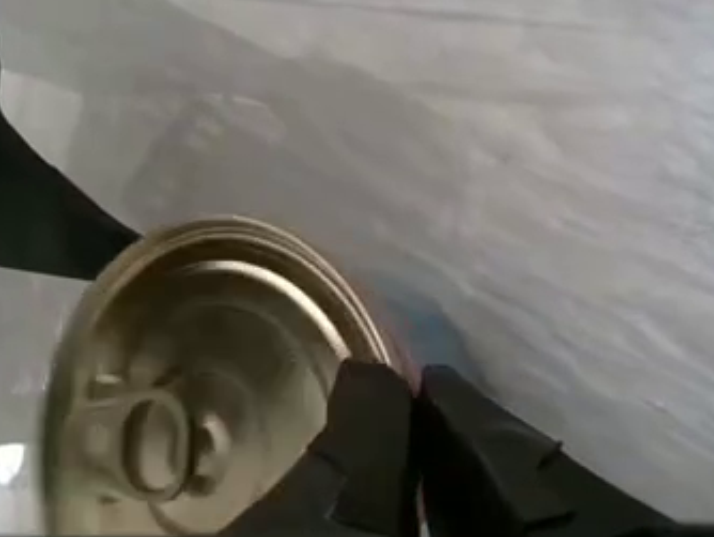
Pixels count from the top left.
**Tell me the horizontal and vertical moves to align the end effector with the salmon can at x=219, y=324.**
Left 3.4 centimeters; up 0.4 centimeters.

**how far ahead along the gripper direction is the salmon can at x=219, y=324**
Approx. 1.7 centimeters.

